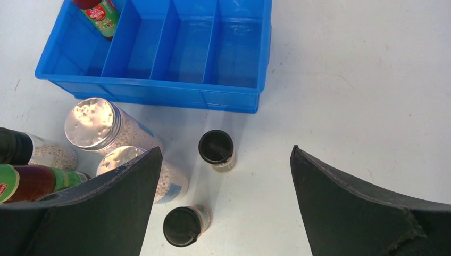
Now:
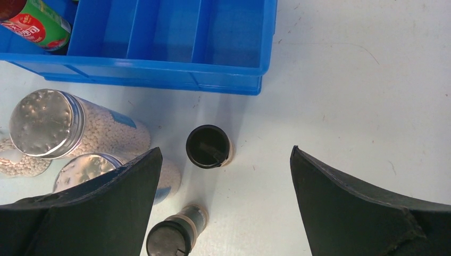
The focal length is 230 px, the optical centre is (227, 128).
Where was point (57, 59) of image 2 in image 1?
[93, 79]
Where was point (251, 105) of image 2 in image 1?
[250, 122]
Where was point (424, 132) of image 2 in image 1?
[395, 144]
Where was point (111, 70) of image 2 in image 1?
[135, 90]
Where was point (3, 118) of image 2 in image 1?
[36, 130]
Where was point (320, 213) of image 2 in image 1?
on the gripper
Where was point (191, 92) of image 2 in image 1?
[199, 110]
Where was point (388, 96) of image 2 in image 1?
[363, 115]
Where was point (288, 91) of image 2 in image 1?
[281, 110]
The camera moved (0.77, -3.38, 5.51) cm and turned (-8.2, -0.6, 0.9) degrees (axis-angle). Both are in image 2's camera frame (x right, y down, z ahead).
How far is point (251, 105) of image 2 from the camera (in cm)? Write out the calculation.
In image 1: (250, 122)
Lens distortion: small
With the camera's turn undone = (250, 122) rotated by (8.2, 0.6, -0.9) degrees = (252, 88)
Parallax in y = 88 − 105 = -17 px
Pixels from centre = 88 − 128 = -40 px
Depth = (focal length × move down − pixels from centre × move ahead) / parallax = (230 × (-3.38) − (-40) × 5.51) / (-17) = (-777.4 − (-220.4)) / (-17) = -557 / (-17) = 32.8 cm
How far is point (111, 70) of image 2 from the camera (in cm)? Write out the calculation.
In image 1: (135, 90)
Lens distortion: small
With the camera's turn undone = (135, 90) rotated by (8.2, 0.6, -0.9) degrees = (134, 57)
Parallax in x = 134 − 111 = 23 px
Pixels from centre = 134 − 227 = -93 px
Depth = (focal length × move right − pixels from centre × move ahead) / parallax = (230 × 0.77 − (-93) × 5.51) / 23 = (177.1 − (-512.43)) / 23 = 689.53 / 23 = 30.0 cm
